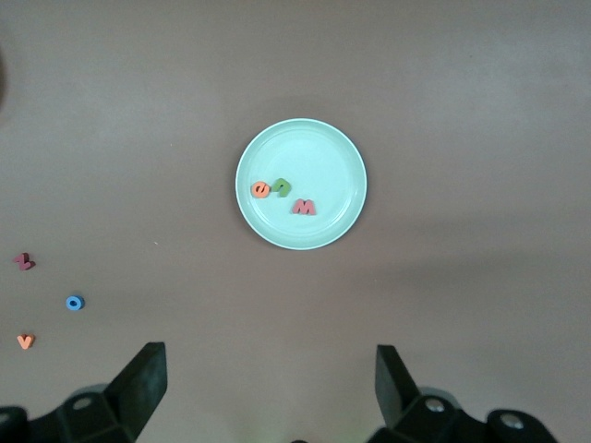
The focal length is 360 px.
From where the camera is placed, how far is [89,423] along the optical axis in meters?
0.10

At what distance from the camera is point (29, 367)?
2.028 ft

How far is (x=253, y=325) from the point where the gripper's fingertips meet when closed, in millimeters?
464

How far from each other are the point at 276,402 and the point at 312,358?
0.11m

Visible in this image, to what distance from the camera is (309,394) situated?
0.64m

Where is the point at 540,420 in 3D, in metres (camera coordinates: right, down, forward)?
(0.444, 0.362, 0.648)

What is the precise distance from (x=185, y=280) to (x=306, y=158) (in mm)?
281

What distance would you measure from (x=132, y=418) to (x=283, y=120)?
1.581 ft

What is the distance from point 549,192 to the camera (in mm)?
573

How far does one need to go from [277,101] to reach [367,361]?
46.1 cm

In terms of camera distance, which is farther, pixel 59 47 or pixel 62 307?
pixel 62 307

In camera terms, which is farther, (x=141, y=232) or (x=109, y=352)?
(x=109, y=352)

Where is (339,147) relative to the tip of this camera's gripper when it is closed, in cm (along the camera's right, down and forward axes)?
(7.4, -17.5, 37.9)

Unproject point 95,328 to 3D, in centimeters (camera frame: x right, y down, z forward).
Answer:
(-34.6, 18.0, 60.5)

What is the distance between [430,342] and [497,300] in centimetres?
13.4

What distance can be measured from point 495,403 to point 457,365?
4.26 inches

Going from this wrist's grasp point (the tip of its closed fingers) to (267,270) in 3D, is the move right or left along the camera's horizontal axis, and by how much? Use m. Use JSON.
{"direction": "left", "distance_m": 0.040}

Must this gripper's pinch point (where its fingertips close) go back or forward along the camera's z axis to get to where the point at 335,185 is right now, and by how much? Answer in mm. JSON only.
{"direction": "forward", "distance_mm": 397}

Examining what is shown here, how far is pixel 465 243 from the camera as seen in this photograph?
586 millimetres

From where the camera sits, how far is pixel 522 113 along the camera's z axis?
1.801 feet

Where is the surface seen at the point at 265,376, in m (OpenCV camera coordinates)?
(-0.057, 0.270, 0.627)

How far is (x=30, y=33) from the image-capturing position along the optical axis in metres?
0.51

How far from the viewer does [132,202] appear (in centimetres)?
56.5

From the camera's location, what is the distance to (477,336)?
61.8 cm
